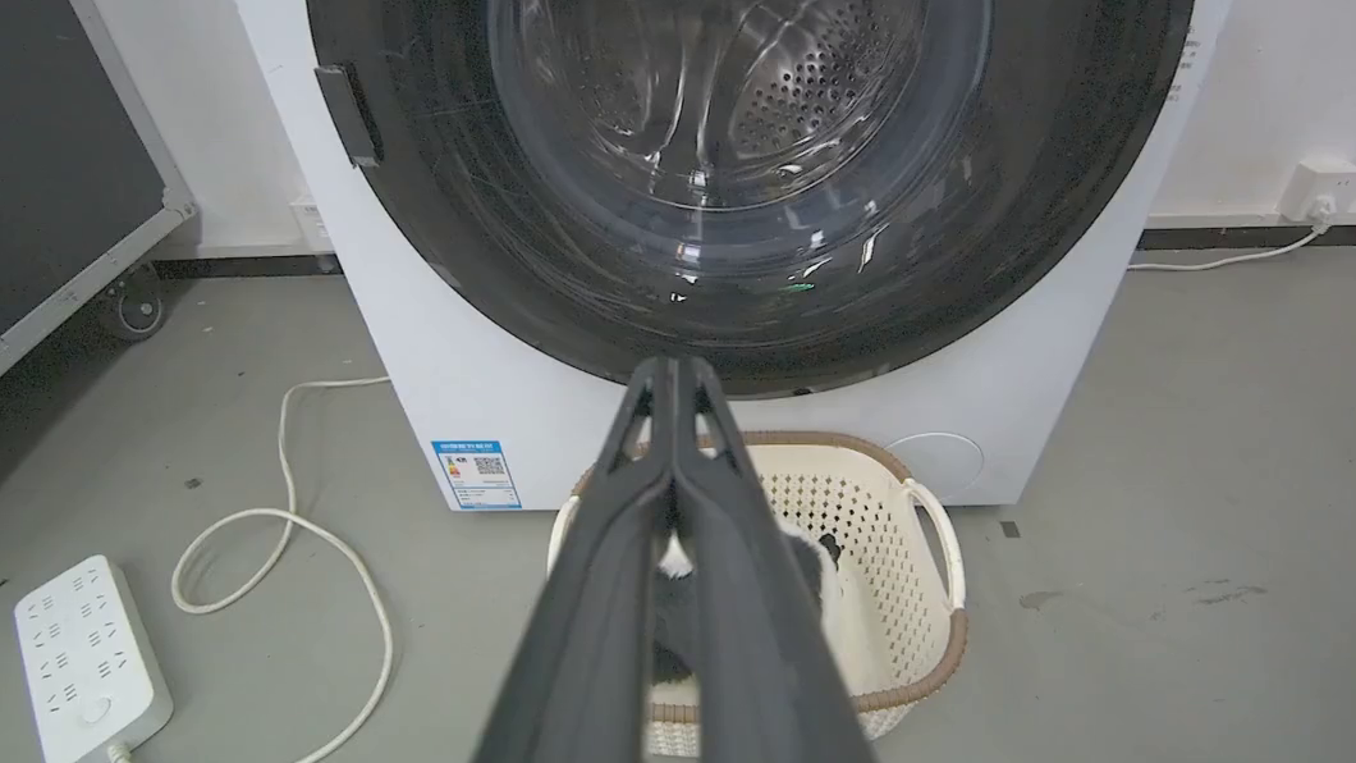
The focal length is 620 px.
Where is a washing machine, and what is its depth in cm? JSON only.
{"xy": [413, 319], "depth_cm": 50.8}
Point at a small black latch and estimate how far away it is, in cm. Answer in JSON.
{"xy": [346, 112], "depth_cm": 36.2}
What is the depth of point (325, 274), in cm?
113.8
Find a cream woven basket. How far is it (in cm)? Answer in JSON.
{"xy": [890, 592], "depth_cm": 53.2}
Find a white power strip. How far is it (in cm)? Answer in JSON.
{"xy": [87, 663], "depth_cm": 56.7}
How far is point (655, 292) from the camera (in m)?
0.462
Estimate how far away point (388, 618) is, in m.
0.613
